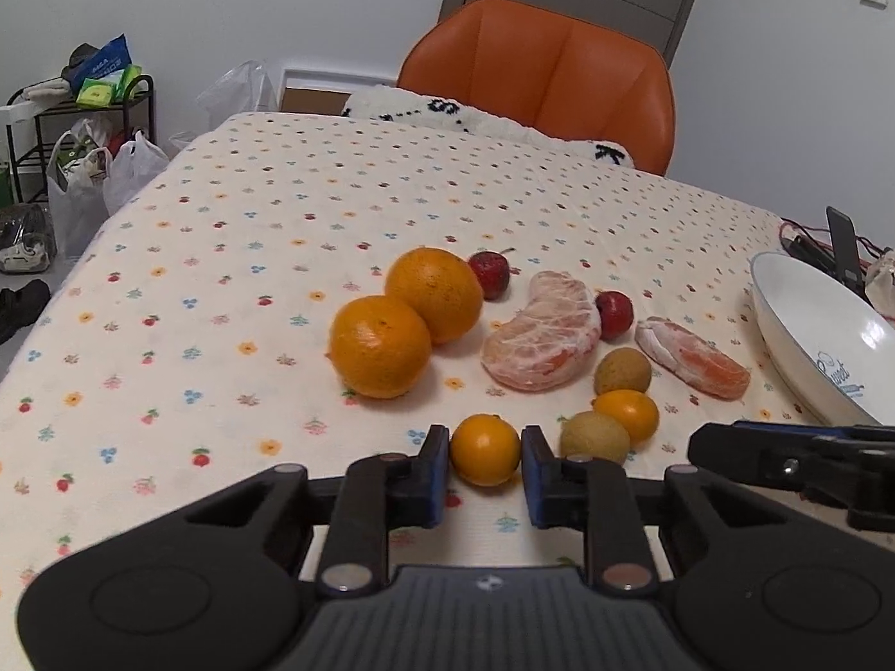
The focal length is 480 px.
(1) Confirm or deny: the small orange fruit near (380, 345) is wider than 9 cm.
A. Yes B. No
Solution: B
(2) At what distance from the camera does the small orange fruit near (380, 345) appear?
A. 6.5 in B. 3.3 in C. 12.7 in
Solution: A
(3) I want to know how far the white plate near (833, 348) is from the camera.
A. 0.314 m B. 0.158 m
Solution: A
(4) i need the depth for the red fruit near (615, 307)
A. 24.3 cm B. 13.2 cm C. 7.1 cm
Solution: A
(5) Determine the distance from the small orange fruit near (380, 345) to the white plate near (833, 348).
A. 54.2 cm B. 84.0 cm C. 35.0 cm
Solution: C
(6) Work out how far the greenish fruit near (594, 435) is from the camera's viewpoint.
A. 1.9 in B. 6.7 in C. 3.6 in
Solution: B
